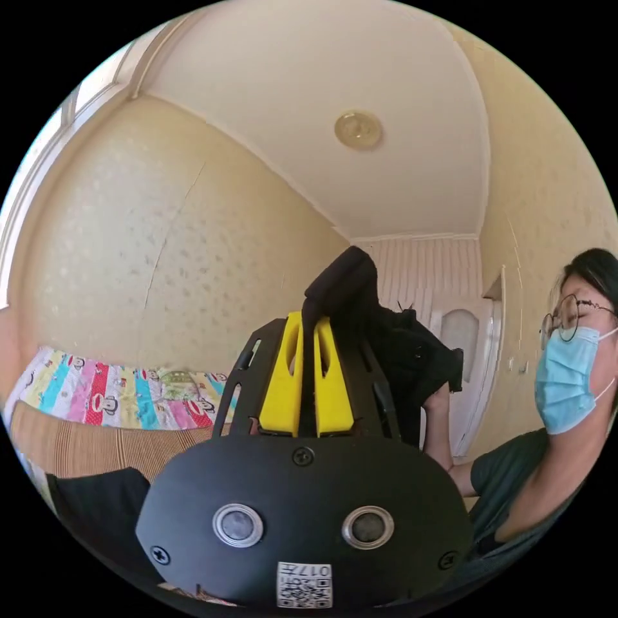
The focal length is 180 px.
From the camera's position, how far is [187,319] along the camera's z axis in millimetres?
1401

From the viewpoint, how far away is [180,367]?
1.353m

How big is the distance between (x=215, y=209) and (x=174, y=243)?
0.534 meters

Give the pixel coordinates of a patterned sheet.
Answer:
[122,396]

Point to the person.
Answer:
(567,399)

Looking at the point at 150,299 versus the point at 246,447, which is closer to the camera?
the point at 246,447

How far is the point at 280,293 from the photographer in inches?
84.43

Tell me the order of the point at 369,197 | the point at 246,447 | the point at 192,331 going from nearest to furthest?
1. the point at 246,447
2. the point at 192,331
3. the point at 369,197

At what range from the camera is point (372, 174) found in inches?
66.31

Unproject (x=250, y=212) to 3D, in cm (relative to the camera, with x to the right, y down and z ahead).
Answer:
(-66.9, -112.5, 174.4)

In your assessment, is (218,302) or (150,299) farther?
(218,302)

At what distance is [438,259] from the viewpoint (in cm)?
223.3

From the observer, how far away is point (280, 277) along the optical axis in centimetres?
212.5

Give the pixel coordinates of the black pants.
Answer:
(351, 283)

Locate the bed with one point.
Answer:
(83, 444)

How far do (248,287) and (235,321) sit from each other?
1.254ft

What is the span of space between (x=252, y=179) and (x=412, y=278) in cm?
248.3

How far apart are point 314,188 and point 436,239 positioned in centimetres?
200.7

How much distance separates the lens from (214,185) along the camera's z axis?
1.410m

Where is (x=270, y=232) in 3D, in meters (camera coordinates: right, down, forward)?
(-0.471, -0.970, 1.958)

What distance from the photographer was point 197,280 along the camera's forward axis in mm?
1445
